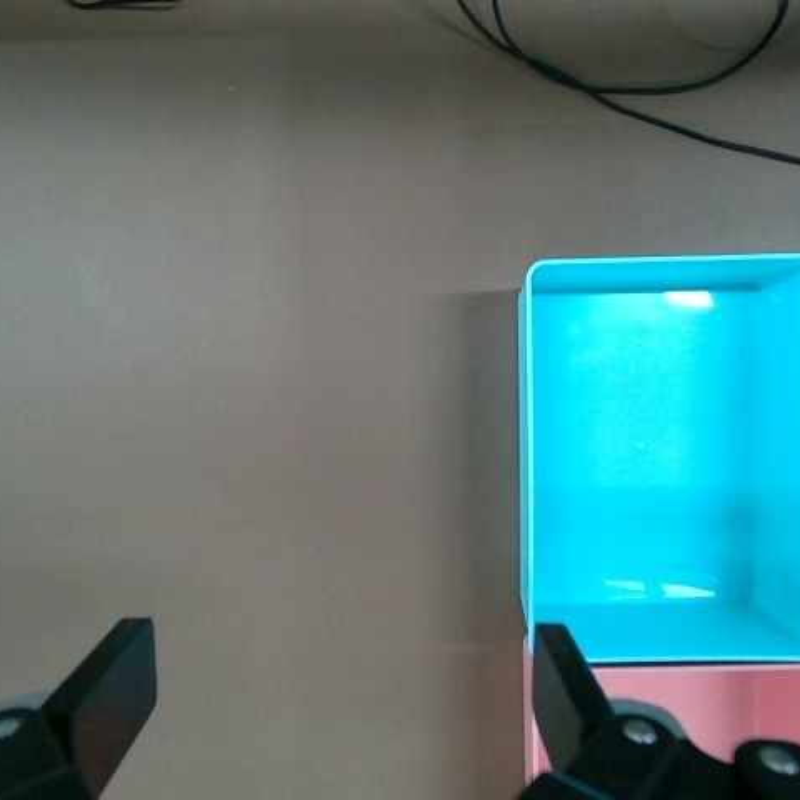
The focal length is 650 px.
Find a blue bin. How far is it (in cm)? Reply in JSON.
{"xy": [682, 375], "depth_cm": 59.8}
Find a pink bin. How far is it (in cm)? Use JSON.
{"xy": [727, 704], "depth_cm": 60.7}
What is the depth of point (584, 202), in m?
0.59
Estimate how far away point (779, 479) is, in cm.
56.7
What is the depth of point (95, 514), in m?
0.62
